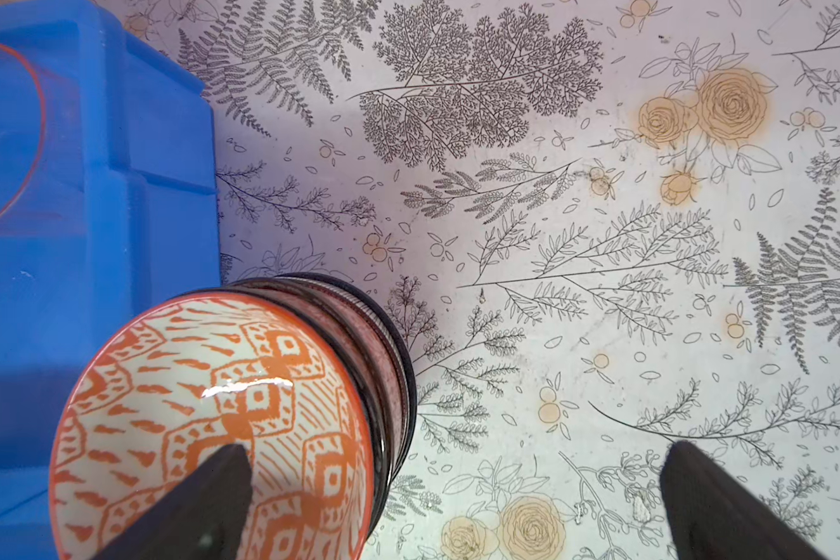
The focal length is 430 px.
Taking the bare floral-printed table cover at pixel [575, 87] as the starting point, is the orange-patterned bowl at pixel [220, 370] up or down in the frame?
down

In image terms, is the needed movement of the orange-patterned bowl at pixel [220, 370] to the left or to the right to align it with the gripper?
right

If the robot picked up the bare floral-printed table cover at pixel [575, 87], would it need to carry it left or right to reach the orange-patterned bowl at pixel [220, 370]?
left

